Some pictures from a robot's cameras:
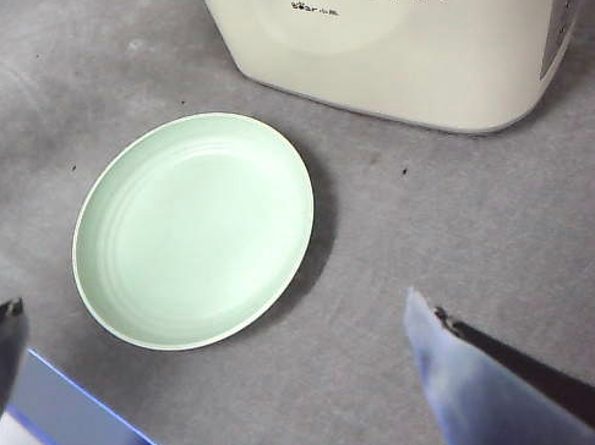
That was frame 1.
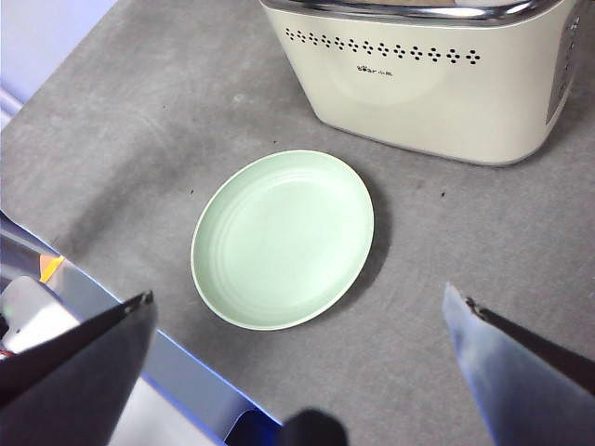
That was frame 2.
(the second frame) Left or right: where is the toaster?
right
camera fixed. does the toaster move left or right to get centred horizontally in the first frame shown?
left
